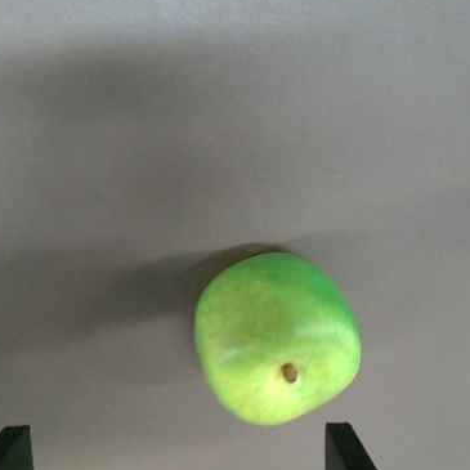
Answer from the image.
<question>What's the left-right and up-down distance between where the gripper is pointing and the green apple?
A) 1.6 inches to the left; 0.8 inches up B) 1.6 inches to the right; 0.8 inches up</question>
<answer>B)</answer>
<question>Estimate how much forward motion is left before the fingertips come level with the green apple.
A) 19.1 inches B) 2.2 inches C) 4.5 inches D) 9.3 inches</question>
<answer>B)</answer>
